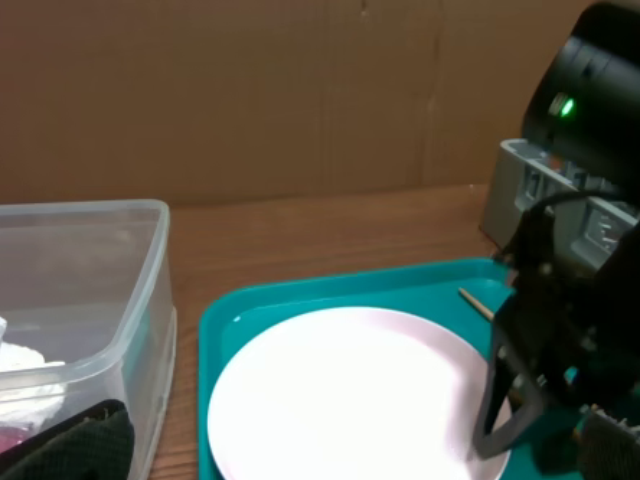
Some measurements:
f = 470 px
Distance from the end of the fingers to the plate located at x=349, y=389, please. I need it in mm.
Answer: about 233 mm
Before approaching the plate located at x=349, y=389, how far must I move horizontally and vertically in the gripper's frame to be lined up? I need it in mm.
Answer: 6 mm left; 149 mm down
